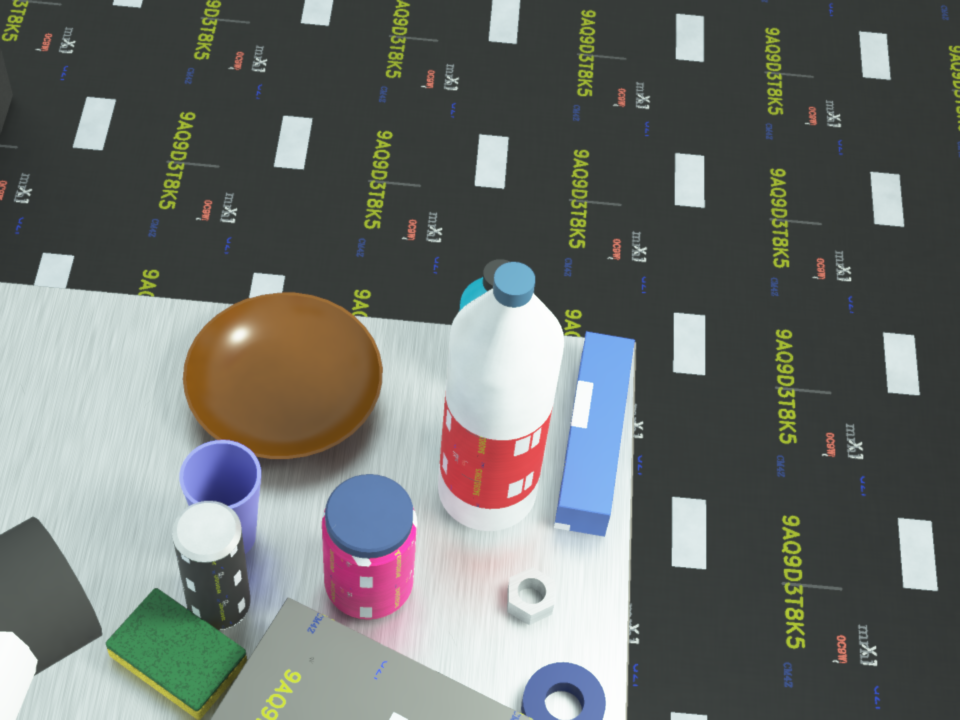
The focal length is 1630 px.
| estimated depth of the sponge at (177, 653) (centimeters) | 131 |
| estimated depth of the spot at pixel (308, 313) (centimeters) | 151 |
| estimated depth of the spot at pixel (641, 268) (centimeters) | 269 |
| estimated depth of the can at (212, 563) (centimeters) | 125 |
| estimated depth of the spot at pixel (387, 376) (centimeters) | 150 |
